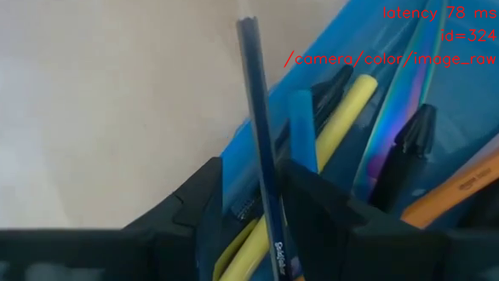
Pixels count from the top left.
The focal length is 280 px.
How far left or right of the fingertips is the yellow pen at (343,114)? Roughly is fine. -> 3 centimeters right
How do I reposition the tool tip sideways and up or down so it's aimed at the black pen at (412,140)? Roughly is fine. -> 5 centimeters right, 2 centimeters up
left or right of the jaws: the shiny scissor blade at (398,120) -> right
